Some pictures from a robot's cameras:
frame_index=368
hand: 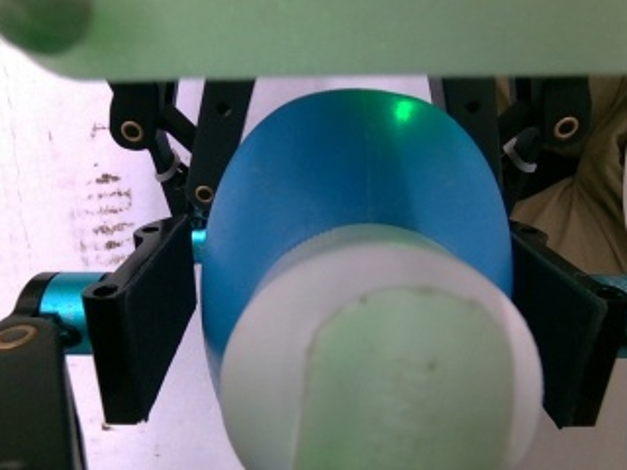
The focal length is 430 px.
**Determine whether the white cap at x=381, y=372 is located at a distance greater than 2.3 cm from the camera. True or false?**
True.

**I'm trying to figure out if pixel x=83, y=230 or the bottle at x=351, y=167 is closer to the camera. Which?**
The bottle at x=351, y=167.

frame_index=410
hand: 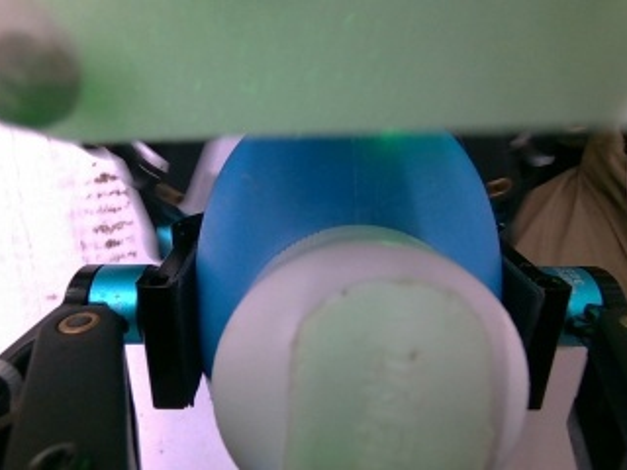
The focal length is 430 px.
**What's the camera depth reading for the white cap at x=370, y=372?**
5.6 cm.

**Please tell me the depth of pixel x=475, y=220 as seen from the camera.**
8.5 cm.

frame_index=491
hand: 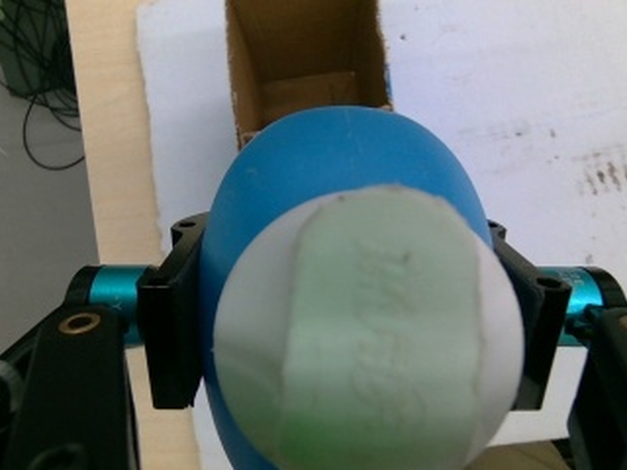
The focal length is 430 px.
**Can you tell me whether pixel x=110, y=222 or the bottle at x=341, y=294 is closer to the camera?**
The bottle at x=341, y=294.

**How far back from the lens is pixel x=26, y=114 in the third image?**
125.2 cm.

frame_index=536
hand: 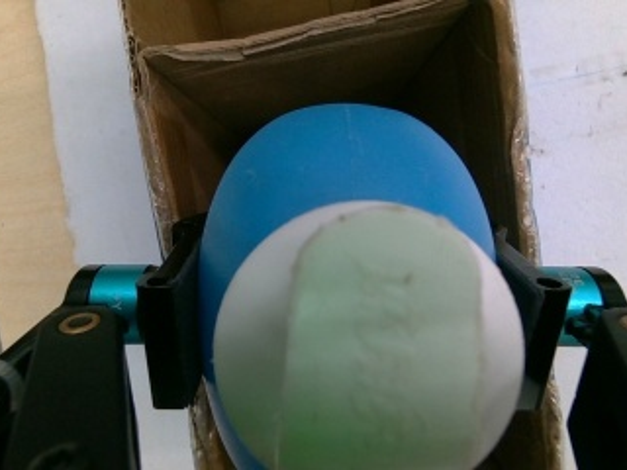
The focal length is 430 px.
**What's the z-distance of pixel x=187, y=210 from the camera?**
12.5 cm.

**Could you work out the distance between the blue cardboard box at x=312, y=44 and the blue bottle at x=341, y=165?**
5.6 cm.

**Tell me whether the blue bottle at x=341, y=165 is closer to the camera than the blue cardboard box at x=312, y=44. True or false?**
True.

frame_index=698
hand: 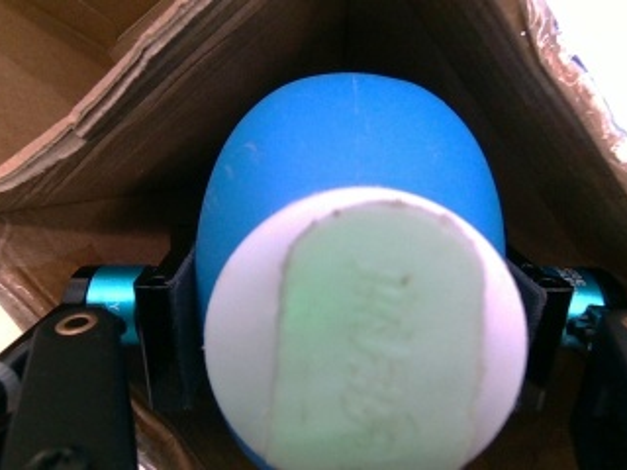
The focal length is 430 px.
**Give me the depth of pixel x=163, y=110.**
9.3 cm.

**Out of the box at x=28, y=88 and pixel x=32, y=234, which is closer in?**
Pixel x=32, y=234.

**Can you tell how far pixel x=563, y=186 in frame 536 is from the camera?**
27.3 cm.

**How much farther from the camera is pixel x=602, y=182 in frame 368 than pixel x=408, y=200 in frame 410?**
33.8 cm.

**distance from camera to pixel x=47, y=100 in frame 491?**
124.6 cm.

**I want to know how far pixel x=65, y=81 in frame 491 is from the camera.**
119.7 cm.

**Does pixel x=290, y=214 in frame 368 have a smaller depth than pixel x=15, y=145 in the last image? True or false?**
True.

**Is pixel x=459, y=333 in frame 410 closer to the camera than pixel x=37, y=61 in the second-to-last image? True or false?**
True.

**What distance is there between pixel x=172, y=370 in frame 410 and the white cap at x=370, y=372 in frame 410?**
4.3 cm.

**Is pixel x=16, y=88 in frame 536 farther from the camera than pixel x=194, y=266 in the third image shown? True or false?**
True.

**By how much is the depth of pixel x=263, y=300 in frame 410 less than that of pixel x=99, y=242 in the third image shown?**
41.3 cm.

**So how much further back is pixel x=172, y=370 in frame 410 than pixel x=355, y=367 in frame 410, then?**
2.5 cm.

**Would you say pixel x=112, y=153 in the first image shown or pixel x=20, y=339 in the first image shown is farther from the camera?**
Pixel x=112, y=153 in the first image shown.

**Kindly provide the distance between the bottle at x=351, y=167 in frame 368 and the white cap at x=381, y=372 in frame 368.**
3.7 cm.

